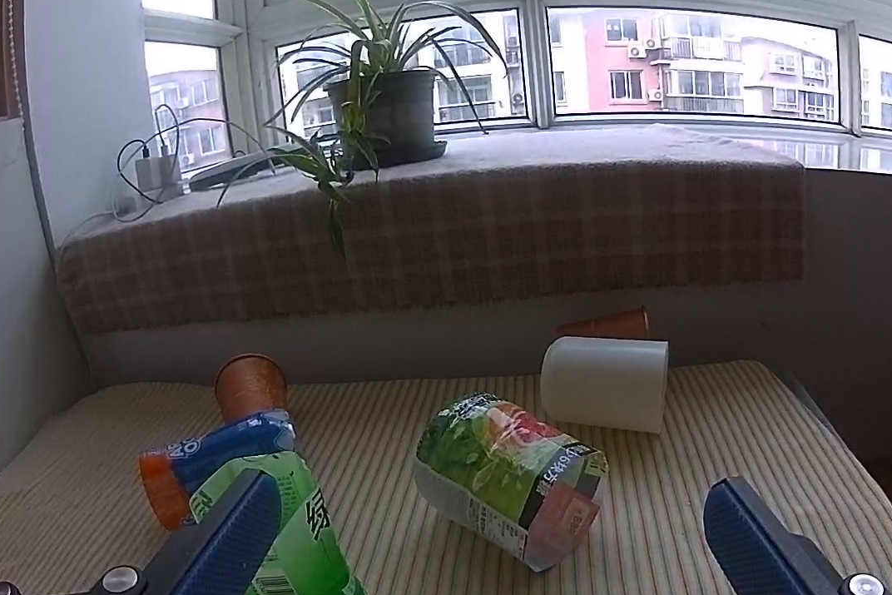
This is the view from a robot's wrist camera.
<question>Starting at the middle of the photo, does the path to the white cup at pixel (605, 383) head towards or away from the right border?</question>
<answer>towards</answer>
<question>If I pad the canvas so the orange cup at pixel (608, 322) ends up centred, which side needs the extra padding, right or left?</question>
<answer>right</answer>
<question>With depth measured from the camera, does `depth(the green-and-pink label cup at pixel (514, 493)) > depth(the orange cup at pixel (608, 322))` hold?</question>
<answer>no</answer>
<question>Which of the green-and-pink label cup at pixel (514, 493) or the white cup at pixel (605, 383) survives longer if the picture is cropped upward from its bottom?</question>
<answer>the white cup</answer>
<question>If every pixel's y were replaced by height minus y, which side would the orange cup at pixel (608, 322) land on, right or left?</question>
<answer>right</answer>
